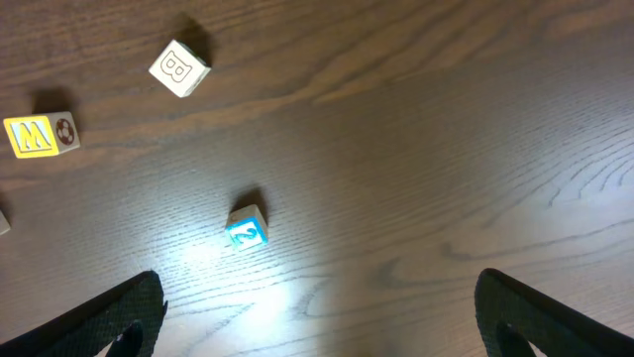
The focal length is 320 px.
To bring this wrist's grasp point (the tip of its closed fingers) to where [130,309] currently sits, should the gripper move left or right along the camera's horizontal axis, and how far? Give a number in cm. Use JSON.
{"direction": "left", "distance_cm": 4.7}

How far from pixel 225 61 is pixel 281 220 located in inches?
6.01

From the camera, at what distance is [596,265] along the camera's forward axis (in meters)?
0.39

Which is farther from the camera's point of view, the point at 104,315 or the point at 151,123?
the point at 151,123

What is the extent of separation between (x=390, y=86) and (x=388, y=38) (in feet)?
0.14

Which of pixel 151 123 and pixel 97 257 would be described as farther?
pixel 97 257

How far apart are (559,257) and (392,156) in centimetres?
25.2

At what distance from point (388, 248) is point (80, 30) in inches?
13.21

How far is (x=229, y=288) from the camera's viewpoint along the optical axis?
0.33 meters

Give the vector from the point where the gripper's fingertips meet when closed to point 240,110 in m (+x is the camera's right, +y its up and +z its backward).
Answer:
(-0.064, 0.093, -0.186)

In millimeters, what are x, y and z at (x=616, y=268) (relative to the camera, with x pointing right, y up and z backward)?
(374, -112, -394)

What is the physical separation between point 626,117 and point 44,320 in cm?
62.6

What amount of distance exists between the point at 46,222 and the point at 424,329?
408 mm

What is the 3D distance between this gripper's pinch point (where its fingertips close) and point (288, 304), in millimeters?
271

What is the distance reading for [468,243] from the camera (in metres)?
0.35

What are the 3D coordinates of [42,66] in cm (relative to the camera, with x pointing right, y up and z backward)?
(-21.4, 8.7, -25.1)

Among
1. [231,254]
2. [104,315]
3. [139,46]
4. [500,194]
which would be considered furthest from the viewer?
[500,194]

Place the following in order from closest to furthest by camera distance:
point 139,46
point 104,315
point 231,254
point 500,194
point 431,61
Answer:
point 104,315, point 139,46, point 431,61, point 231,254, point 500,194

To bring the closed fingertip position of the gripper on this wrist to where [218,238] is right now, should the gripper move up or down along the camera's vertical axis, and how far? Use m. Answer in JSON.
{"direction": "down", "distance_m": 0.025}

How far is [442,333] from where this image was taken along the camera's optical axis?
38.6cm

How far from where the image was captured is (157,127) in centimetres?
27.5

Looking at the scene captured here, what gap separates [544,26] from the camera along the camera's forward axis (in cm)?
29.7

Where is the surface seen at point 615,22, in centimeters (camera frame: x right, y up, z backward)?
(28.7, 14.7, -30.5)

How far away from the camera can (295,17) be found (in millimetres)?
266

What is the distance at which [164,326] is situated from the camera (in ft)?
1.08

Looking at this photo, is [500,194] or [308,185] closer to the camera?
[308,185]

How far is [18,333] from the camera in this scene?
310 mm
